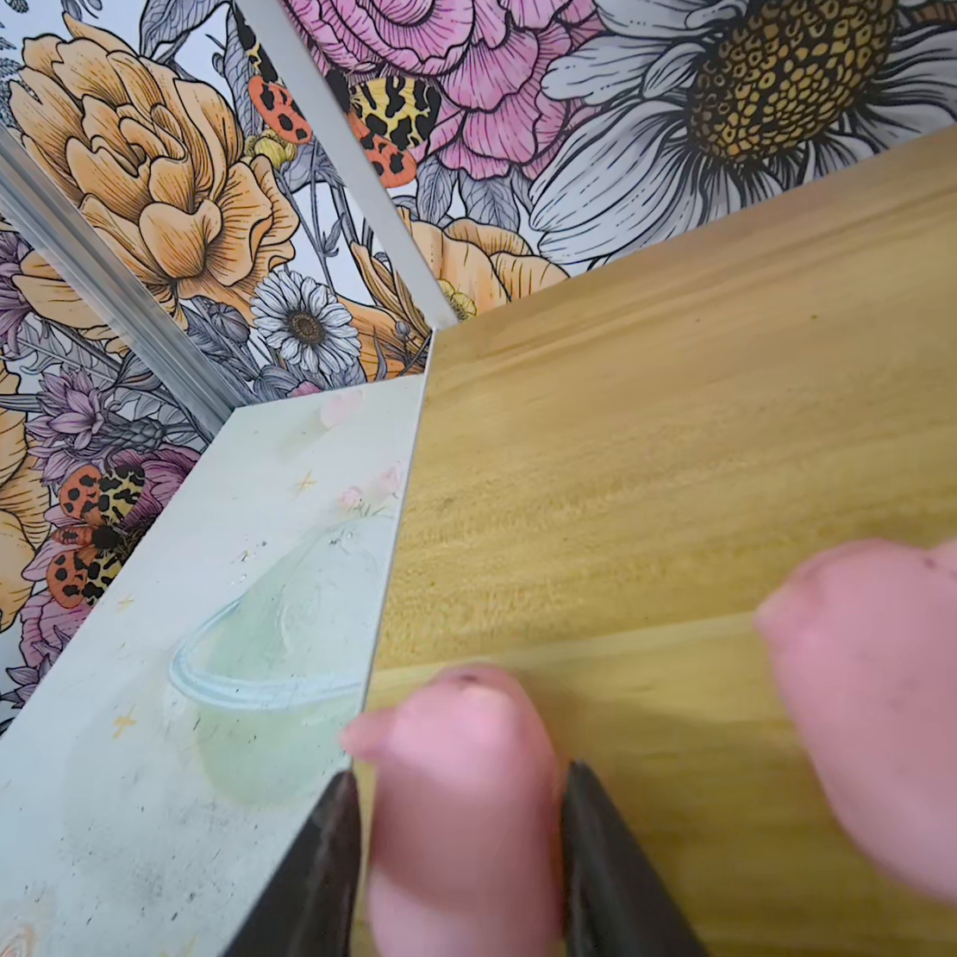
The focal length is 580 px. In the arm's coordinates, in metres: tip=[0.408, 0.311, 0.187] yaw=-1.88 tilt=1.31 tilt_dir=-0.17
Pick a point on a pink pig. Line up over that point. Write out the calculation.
Pink pig: pixel (456, 721)
Where the gripper would land: (454, 801)
Error right in the image ≈ 0.008 m
Error up in the image ≈ 0.005 m
Image right, in the arm's axes = (cos(yaw), sin(yaw)) = (cos(-1.88), sin(-1.88)) = (-0.304, -0.953)
Image up, in the arm's axes = (-sin(yaw), cos(yaw)) = (0.953, -0.304)
Move = error right × image right + error up × image up = 0.008 × (-0.304, -0.953) + 0.005 × (0.953, -0.304) = (0.002, -0.009) m
Goal = tip + move = (0.408, 0.311) + (0.002, -0.009) = (0.410, 0.302) m
Distance to move = √(0.002² + (-0.009)²) = 0.009 m
Already lined up (within 0.02 m)? 0.009 < 0.02, so yes
